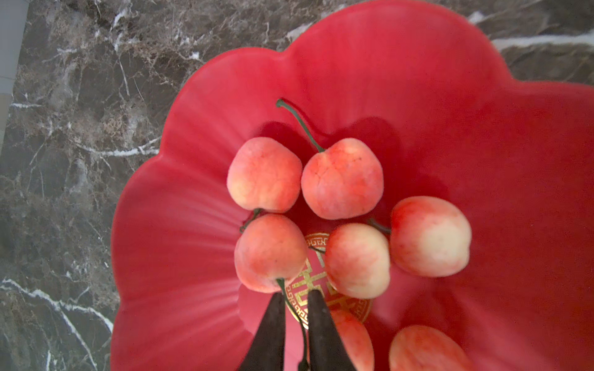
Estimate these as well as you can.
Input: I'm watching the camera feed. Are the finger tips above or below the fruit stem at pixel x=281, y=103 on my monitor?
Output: below
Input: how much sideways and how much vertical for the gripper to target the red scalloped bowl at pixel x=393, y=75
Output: 4.1 cm right, 8.7 cm up
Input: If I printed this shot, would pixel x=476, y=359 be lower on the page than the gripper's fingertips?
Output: yep
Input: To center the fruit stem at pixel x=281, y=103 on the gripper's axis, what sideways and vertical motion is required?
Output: 0.9 cm left, 7.4 cm up
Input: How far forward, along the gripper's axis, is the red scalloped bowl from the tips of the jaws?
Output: 3.8 cm
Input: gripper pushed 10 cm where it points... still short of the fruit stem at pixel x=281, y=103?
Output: nope
